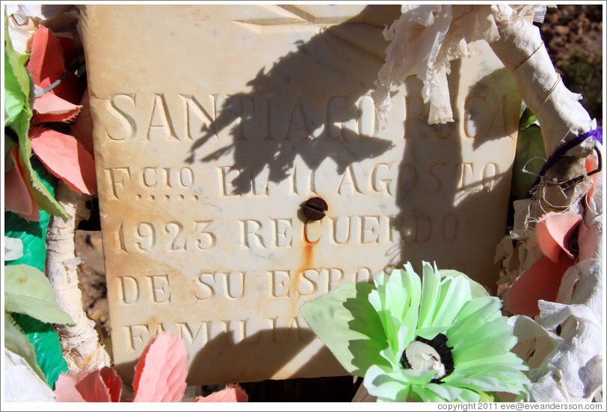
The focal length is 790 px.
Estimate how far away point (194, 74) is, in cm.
46.3
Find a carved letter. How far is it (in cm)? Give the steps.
Position in the image: (161, 119)
Edges: (157, 94), (165, 139)
Span in the image = sqrt((165 - 157)**2 + (139 - 94)**2) = 46 px
Physical span ~ 2.7 cm
Distance from the camera = focal length * physical span / span in the image = 790 * 2.7 / 46 = 46.4 cm
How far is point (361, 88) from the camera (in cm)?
47.8
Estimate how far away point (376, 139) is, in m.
0.49
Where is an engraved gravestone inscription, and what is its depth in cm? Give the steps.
Position in the image: (259, 169)
Edges: (101, 195), (513, 145)
Span in the image = sqrt((513 - 101)**2 + (195 - 145)**2) = 415 px
Physical span ~ 25.9 cm
Distance from the camera = focal length * physical span / span in the image = 790 * 25.9 / 415 = 49.3 cm
